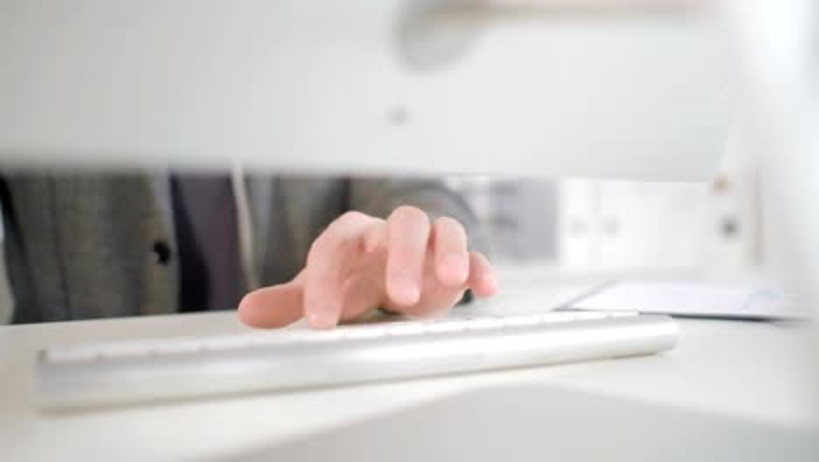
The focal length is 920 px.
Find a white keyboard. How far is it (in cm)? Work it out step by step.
Location: (336, 354)
Edge pixels: (37, 375), (672, 328)
Size in the image = √((672 - 37)² + (375 - 328)²) = 637 px
Actual size ≈ 27.0 cm
Depth = focal length · actual size / size in the image = 920 · 27.0 / 637 = 39.0 cm
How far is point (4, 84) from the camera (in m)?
0.295
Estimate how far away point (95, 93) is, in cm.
30.2
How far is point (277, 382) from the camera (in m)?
0.381
